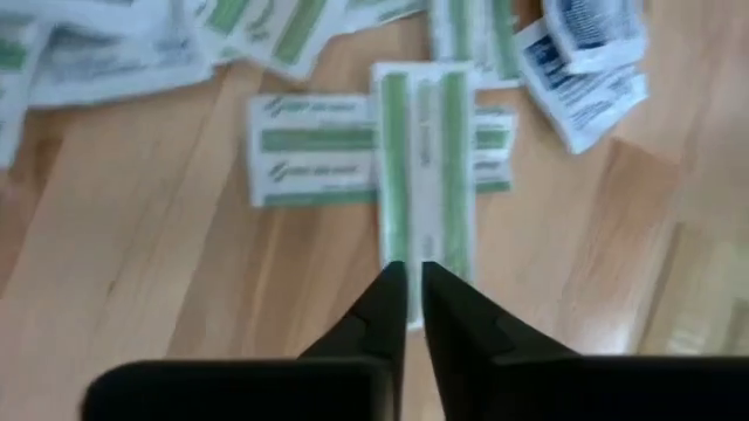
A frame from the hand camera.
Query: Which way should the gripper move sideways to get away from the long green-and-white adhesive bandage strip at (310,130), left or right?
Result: right
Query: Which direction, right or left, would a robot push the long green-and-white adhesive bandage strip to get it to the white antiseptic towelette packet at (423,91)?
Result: right
